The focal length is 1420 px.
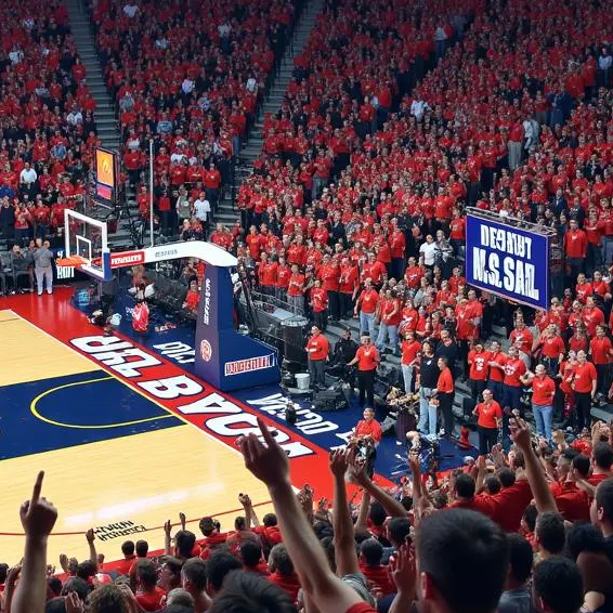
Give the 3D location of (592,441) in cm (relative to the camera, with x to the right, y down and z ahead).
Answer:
(304, 143, 1516)

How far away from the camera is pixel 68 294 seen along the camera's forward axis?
35134 mm

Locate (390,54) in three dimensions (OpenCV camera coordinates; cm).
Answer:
(238, -713, 4024)

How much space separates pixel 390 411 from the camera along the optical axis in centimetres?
2600

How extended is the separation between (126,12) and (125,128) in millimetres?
7066

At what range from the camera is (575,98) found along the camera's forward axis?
34023 millimetres

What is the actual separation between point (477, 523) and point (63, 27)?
41.4m

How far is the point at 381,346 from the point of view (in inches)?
1102

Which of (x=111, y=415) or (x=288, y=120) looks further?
(x=288, y=120)

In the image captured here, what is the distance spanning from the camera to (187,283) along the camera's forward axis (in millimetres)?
32597

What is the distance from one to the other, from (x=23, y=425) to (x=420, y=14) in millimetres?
20960

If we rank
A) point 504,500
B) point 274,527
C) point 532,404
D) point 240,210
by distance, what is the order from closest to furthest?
point 504,500 → point 274,527 → point 532,404 → point 240,210

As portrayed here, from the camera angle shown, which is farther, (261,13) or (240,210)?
(261,13)

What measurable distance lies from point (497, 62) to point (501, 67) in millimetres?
577

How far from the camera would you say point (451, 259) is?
2895 cm

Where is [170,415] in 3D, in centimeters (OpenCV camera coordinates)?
(-254, 203, 2659)

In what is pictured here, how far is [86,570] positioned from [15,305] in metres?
22.7

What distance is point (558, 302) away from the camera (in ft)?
82.7

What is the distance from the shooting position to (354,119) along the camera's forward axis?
37695mm

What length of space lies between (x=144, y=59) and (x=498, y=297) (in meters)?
18.8

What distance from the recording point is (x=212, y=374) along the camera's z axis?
28272 mm

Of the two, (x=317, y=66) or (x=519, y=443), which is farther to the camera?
(x=317, y=66)

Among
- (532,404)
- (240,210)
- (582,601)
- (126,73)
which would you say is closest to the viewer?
(582,601)
